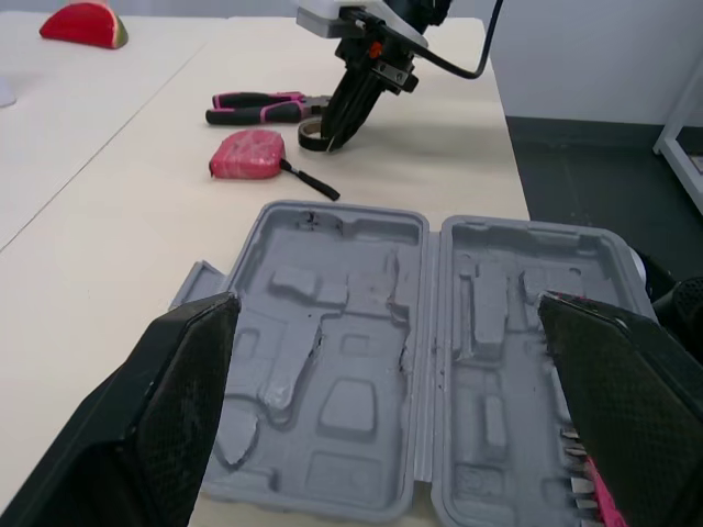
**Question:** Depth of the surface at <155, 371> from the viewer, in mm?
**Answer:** 63 mm

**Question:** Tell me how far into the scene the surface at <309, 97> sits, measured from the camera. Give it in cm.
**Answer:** 45 cm

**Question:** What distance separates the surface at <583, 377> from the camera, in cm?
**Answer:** 8 cm

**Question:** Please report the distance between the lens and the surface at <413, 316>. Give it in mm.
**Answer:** 248 mm

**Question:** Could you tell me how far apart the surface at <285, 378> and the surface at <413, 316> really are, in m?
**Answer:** 0.08 m

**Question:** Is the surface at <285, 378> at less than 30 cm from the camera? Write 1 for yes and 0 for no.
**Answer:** 1

